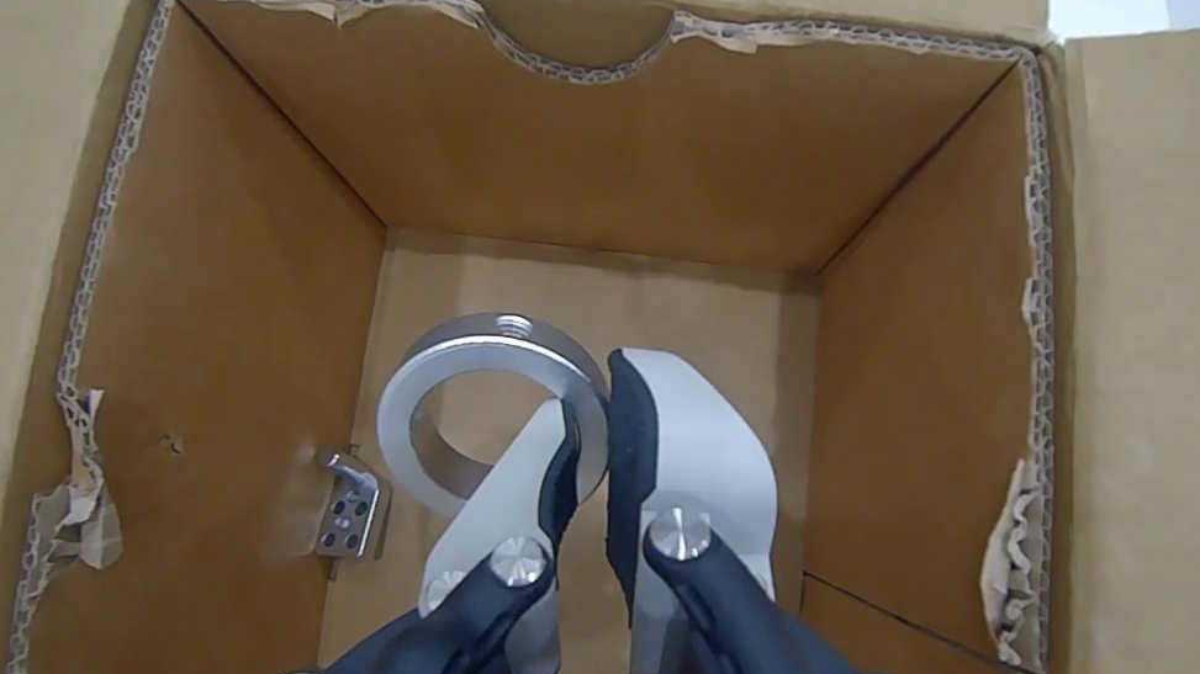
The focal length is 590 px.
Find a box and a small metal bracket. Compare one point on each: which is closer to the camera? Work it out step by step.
Box: at (583, 155), depth ≈ 20.6 cm
Small metal bracket: at (350, 511), depth ≈ 26.3 cm
Compare the depths: 20.6 < 26.3
Answer: box
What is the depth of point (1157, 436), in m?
0.11
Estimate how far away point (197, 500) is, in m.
0.18
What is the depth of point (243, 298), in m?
0.20
